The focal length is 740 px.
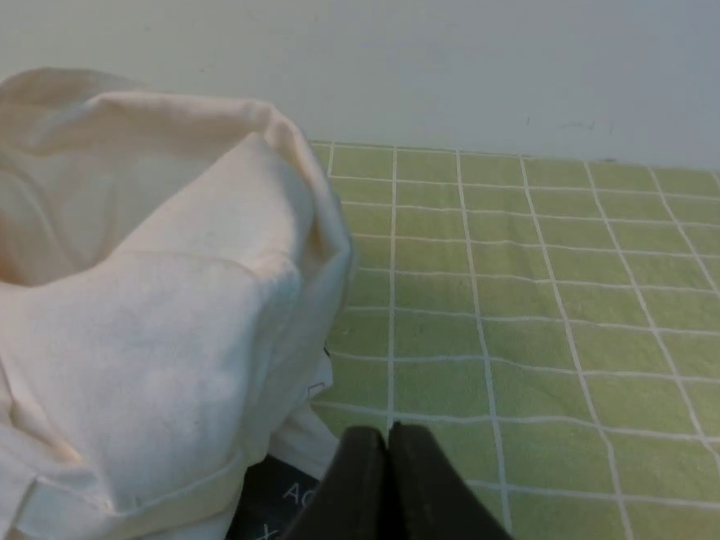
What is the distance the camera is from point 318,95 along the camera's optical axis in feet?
1.836

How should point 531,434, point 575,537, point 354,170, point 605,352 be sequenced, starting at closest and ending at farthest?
point 575,537, point 531,434, point 605,352, point 354,170

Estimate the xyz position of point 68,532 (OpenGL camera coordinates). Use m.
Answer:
(-0.079, -0.071, -0.200)

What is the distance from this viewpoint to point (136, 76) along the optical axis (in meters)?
0.560

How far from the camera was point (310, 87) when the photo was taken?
1.825 ft

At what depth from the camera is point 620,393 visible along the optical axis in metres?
0.368

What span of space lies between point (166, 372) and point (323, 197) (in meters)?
0.086

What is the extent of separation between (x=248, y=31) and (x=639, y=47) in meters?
0.275

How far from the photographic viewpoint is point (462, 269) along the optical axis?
0.452 metres

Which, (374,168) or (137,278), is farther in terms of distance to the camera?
(374,168)

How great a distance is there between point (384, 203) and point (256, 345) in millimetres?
317

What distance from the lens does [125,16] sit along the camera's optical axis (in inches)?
21.00

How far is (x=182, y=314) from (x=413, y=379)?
0.610ft

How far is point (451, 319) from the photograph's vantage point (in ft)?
1.346

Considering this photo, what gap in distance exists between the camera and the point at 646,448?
1.111 ft

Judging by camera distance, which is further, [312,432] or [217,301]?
[312,432]

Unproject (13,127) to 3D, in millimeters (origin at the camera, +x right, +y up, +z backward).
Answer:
(-140, 57, -301)

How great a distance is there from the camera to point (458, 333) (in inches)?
15.73

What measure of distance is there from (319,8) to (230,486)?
0.389m

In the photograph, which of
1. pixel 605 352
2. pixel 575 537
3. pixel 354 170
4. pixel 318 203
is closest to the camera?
pixel 318 203

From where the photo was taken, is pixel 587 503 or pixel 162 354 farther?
pixel 587 503

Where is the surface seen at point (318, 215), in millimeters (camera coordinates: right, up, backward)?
(-14, 19, -252)

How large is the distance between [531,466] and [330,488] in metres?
0.253
